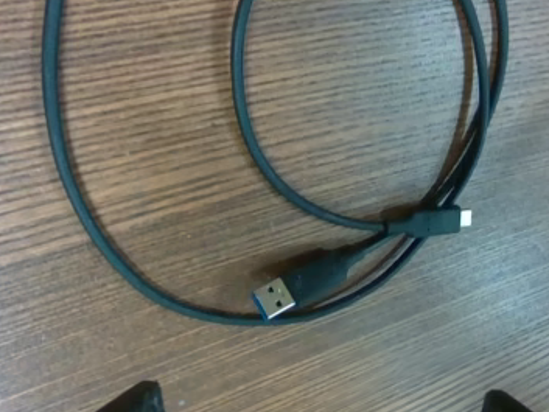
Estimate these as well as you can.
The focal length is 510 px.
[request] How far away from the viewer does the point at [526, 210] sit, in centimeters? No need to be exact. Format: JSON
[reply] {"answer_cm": 24}
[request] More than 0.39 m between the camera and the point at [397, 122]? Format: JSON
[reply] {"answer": false}
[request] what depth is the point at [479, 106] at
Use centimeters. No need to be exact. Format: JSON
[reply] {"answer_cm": 21}
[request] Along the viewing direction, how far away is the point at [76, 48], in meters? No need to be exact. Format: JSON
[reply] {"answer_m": 0.15}
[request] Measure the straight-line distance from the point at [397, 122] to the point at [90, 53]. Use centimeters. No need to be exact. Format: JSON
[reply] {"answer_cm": 11}
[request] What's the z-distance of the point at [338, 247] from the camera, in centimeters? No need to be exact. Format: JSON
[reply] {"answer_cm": 21}
